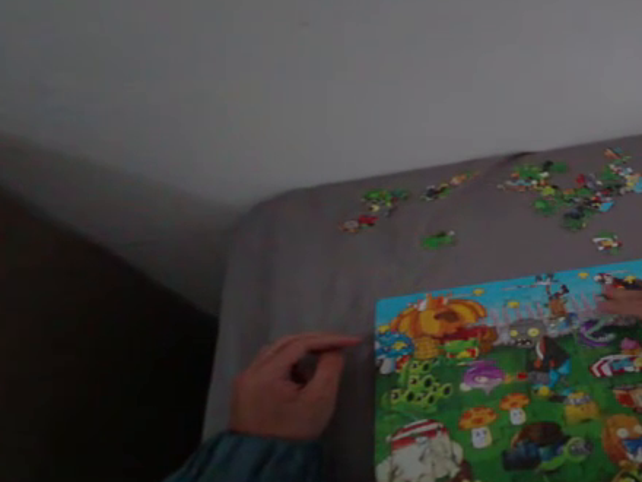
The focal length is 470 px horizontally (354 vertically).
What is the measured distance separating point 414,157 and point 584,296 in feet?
1.313

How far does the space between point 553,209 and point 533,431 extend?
31.7 centimetres

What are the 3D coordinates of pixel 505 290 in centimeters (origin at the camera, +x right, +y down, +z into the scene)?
(16.9, 6.8, 44.9)

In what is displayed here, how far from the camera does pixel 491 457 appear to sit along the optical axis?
338mm

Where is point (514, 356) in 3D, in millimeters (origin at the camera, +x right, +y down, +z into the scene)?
(155, 138, 391)

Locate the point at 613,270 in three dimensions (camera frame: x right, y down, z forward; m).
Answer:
(0.278, 0.043, 0.417)

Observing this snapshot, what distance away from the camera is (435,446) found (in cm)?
36.3

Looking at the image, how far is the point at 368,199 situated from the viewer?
2.018 ft

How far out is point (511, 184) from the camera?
56.1cm

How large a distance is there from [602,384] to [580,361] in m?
0.032

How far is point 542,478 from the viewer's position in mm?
311

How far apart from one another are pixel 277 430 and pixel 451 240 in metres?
0.276

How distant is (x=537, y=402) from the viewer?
1.161ft

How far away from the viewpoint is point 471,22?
0.724 metres

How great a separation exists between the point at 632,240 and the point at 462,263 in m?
0.191

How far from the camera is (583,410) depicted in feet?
1.084

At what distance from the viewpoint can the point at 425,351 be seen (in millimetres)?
431
